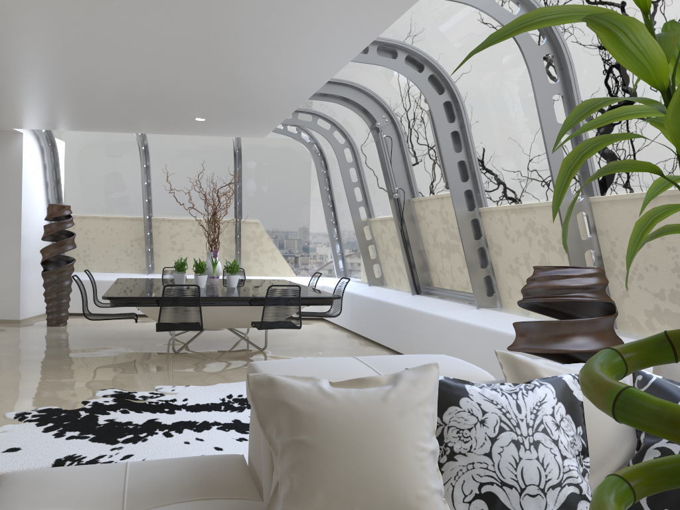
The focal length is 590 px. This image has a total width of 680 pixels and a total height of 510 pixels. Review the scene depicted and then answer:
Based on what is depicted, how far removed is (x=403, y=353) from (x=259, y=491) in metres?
4.97

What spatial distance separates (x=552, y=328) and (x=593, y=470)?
1589 millimetres

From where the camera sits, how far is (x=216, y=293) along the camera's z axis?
643 cm

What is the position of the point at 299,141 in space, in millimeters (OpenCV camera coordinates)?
(-651, -1835, 9545)

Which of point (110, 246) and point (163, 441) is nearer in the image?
point (163, 441)

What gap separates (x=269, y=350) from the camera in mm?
7264

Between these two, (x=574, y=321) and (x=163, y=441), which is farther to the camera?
(x=163, y=441)

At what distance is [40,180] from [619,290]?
347 inches

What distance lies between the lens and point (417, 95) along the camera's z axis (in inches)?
250

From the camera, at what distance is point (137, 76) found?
566 cm

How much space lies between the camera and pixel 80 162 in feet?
32.7

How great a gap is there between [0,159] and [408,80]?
254 inches

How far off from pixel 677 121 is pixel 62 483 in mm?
2175

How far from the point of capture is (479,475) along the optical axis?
5.55ft

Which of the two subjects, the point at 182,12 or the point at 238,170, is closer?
the point at 182,12

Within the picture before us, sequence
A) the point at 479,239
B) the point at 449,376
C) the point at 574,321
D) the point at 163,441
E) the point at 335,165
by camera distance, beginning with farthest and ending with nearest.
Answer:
the point at 335,165
the point at 479,239
the point at 163,441
the point at 574,321
the point at 449,376

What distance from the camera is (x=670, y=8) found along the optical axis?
343 cm

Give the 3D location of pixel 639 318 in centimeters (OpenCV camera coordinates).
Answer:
(216, 46, 424)

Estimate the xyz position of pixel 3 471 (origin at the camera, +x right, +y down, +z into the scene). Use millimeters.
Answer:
(-1886, 1212, 3303)

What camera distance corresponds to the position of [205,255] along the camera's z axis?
10503mm

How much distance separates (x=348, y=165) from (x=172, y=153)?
3.26m

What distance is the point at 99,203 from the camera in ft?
33.4

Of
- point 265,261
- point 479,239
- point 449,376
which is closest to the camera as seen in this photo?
point 449,376
